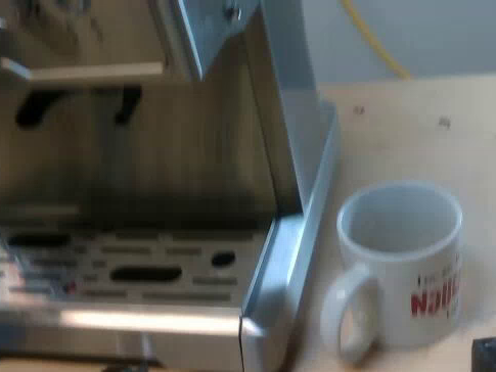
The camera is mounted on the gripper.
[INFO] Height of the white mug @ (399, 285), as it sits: 3.7 inches
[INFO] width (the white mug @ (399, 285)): 3.1 inches
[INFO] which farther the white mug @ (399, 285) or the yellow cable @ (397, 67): The yellow cable
